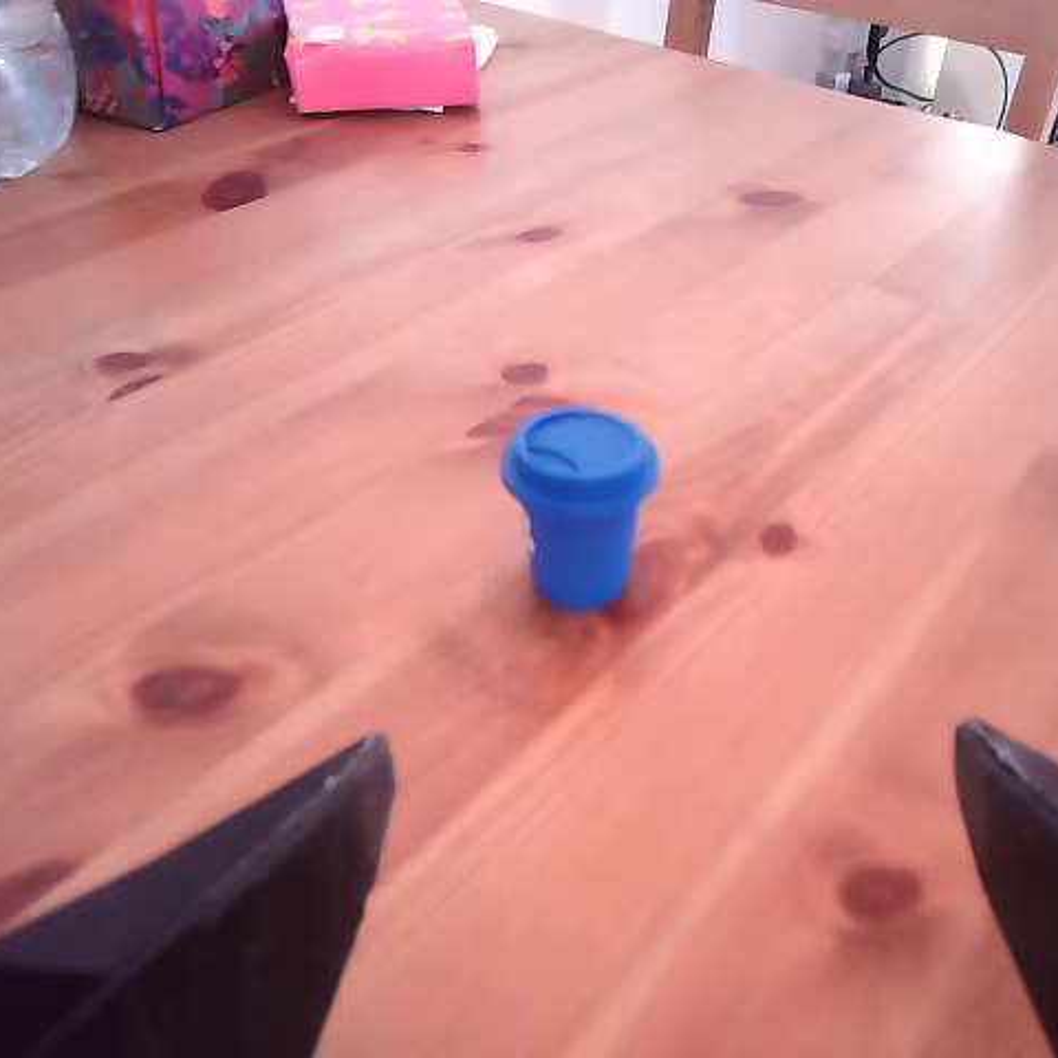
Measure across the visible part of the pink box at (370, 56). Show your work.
Actual size: about 8.8 cm
Edges: (287, 56), (474, 56)
Apparent size = 474 - 287 = 187 px
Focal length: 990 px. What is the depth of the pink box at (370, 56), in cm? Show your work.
Depth = focal length * actual size / apparent size = 990 * 8.8 / 187 = 46.6 cm
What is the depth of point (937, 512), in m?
0.279
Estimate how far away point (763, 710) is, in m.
0.223
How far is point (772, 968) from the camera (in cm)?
17.8
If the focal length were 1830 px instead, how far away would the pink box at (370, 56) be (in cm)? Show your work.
Depth = focal length * actual size / apparent size = 1830 * 8.8 / 187 = 86.1 cm
